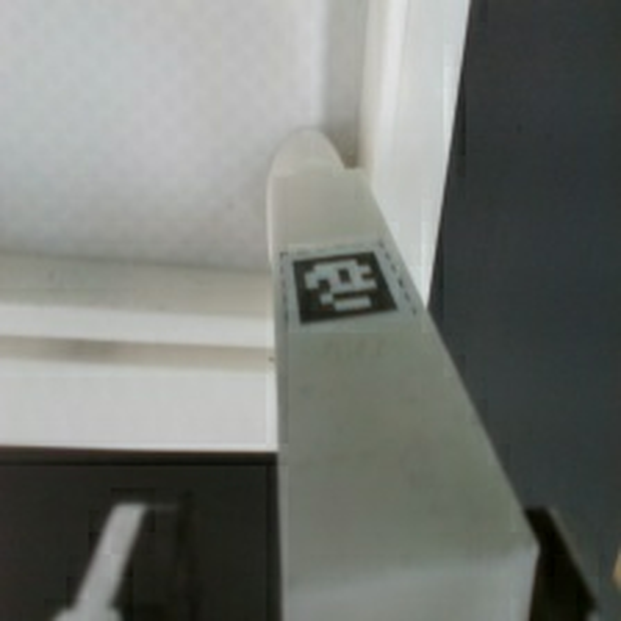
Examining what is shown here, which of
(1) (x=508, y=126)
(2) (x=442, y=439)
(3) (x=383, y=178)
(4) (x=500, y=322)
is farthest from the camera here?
(4) (x=500, y=322)

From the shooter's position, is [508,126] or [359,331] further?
[508,126]

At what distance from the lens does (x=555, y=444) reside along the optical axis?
234mm

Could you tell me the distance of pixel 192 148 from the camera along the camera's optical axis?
17.0cm

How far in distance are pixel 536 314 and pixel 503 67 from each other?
72mm

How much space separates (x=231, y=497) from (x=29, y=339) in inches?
3.77

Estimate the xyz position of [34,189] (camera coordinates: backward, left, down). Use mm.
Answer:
(-165, 105, -25)

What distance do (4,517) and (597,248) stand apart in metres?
0.28

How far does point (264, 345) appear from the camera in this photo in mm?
165

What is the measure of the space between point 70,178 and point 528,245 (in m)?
0.20

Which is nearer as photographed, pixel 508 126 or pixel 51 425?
pixel 51 425

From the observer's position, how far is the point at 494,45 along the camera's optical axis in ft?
0.59

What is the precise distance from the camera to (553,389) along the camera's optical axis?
0.740 feet

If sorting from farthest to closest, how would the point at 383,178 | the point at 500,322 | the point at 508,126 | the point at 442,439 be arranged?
the point at 500,322, the point at 508,126, the point at 383,178, the point at 442,439

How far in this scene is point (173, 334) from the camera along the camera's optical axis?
0.522 ft

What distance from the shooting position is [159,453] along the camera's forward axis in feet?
0.66

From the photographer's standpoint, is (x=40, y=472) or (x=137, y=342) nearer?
(x=137, y=342)

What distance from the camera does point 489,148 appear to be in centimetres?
18.9

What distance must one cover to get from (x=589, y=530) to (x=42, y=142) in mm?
295

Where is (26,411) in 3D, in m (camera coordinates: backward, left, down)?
(-0.157, 0.103, 0.021)

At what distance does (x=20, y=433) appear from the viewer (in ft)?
0.52

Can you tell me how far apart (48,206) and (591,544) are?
296 millimetres

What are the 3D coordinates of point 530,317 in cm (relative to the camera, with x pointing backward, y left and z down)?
(-21.3, -10.5, 0.3)
